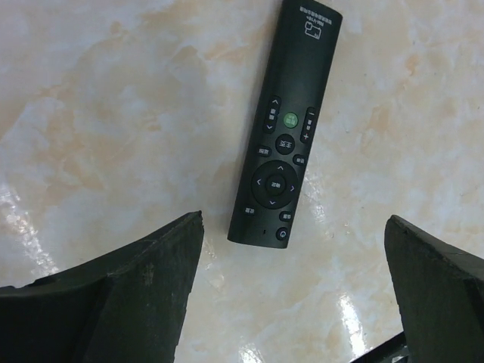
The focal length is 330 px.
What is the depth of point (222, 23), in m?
0.188
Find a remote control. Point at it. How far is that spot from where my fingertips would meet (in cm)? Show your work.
Where the fingertips would meet: pixel (290, 224), depth ≈ 14.9 cm
Remote control: pixel (302, 53), depth ≈ 19.3 cm
Ahead = object depth − fingertip depth = 19.3 − 14.9 = 4.4 cm
Right of the fingertips ≈ 0.7 cm
Down from the fingertips ≈ -9.5 cm
Total distance = √(ahead² + right² + down²) = √(4.4² + 0.7² + (-9.5)²) = 10.5 cm
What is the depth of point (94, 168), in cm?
17.5
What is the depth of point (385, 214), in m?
0.250
